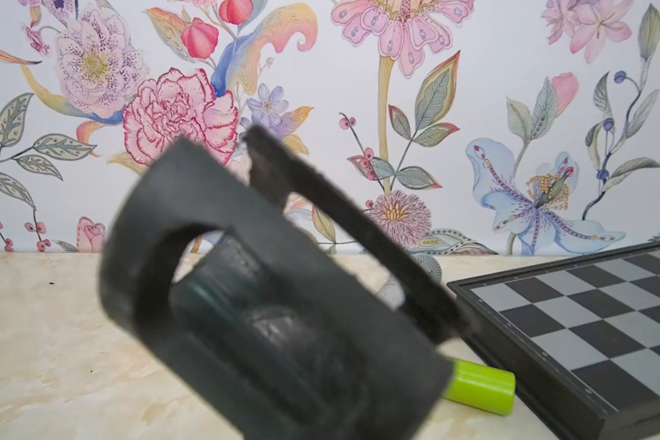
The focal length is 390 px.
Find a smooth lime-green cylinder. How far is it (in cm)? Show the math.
Position in the image: (484, 387)
Opposite edges: (476, 407), (487, 367)
Size in pixels = sqrt((487 - 476)^2 + (407 - 367)^2) = 41 px
True size: about 3.0 cm
Distance from the camera = focal length * true size / size in pixels = 390 * 3.0 / 41 = 28.5 cm
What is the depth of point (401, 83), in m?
0.461
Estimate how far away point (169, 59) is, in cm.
47.3
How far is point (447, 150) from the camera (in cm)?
49.3
